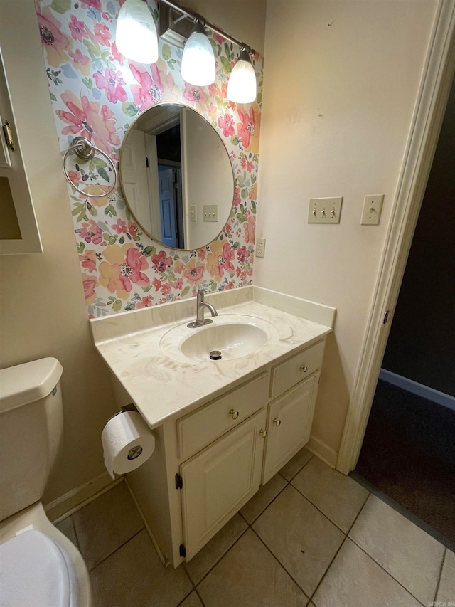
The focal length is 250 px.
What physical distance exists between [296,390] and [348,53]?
4.31 feet

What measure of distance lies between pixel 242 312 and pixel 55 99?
1.05 m

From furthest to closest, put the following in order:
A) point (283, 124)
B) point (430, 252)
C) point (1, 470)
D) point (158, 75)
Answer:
point (430, 252), point (283, 124), point (158, 75), point (1, 470)

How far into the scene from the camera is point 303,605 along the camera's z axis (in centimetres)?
82

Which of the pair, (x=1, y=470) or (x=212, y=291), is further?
(x=212, y=291)

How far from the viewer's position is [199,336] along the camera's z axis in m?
1.10

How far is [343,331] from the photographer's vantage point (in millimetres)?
1121

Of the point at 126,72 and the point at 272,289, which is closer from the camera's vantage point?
the point at 126,72

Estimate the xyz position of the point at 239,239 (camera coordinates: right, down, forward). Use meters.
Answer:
(0.06, -0.34, 1.32)

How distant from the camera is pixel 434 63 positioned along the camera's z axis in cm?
74

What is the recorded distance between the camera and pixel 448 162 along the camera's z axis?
1.54m

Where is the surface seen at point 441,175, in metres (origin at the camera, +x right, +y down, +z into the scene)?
(1.37, -0.82, 1.58)

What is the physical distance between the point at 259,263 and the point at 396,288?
2.20ft

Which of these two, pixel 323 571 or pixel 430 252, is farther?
pixel 430 252

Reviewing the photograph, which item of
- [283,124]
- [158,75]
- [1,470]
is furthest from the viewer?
[283,124]

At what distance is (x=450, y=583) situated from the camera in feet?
2.88

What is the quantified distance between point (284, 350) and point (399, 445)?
1.16 m

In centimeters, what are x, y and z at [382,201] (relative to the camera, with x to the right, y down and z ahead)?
(58, -38, 91)

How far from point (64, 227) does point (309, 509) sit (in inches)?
59.9

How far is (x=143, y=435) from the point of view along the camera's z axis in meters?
0.66

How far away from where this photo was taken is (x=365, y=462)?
133 cm

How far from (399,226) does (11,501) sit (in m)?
1.55

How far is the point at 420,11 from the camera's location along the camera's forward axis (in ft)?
2.43
